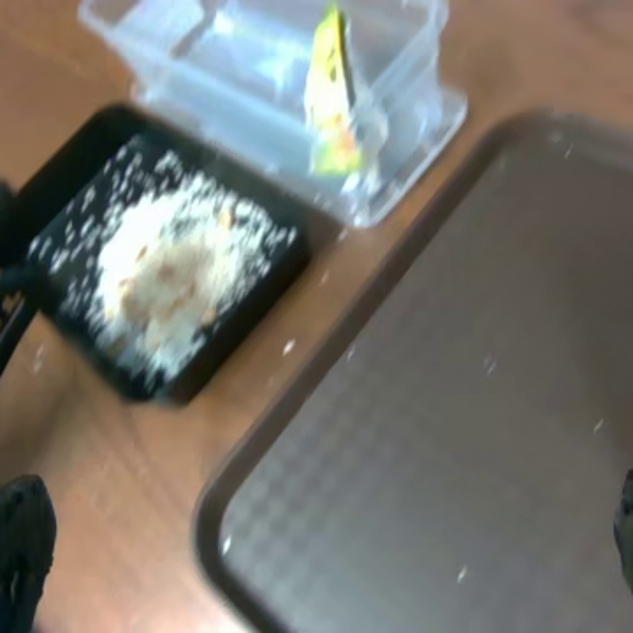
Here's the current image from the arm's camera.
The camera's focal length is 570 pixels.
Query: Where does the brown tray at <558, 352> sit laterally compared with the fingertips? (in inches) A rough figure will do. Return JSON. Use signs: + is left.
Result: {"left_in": -6}
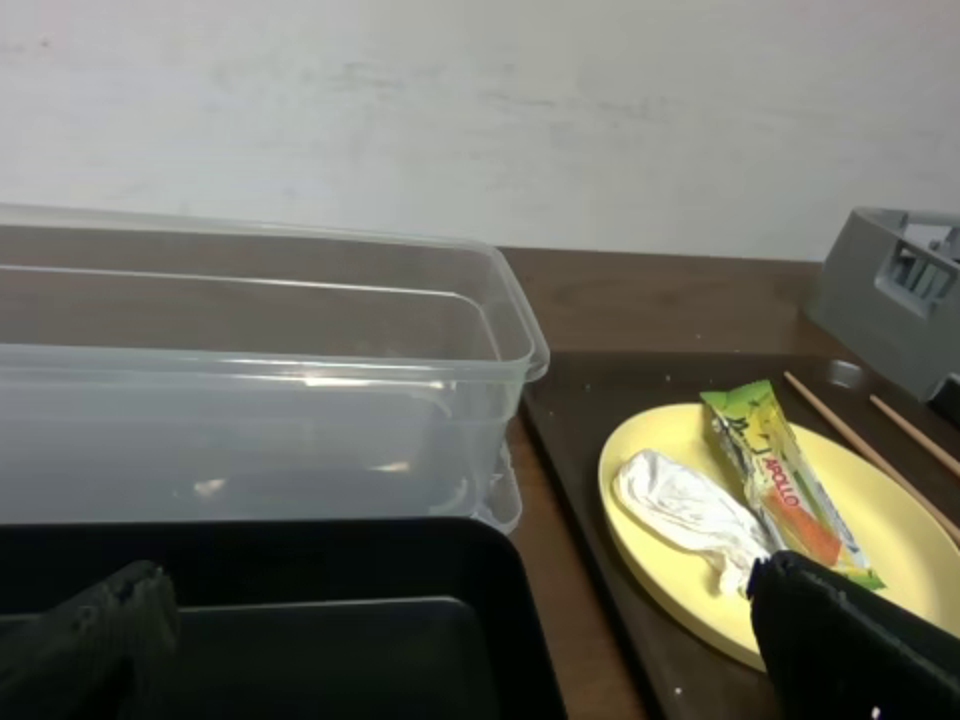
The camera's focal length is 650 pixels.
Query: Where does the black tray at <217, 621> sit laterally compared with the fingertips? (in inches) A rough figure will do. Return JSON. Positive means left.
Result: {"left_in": 4}
